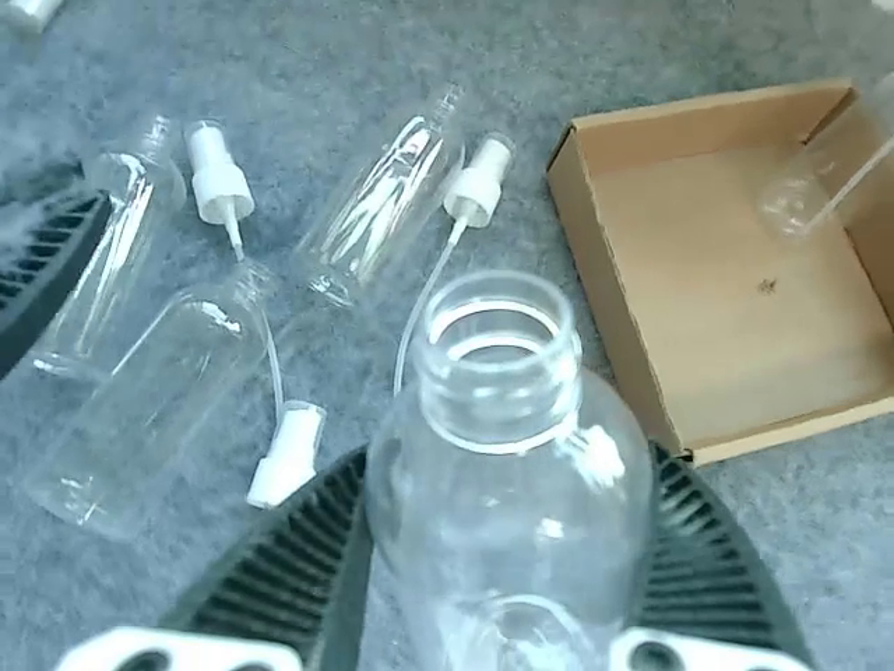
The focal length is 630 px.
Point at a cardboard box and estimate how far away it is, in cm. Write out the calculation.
Position in the image: (697, 292)
Edge pixels: (711, 95), (769, 447)
Span in pixels = √((769 − 711)² + (447 − 95)²) = 357 px
Actual span ≈ 15.9 cm
Depth = focal length × actual span / span in pixels = 630 × 15.9 / 357 = 28.1 cm
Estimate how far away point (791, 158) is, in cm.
33.3
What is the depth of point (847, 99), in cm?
30.8
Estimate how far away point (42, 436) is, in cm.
24.4
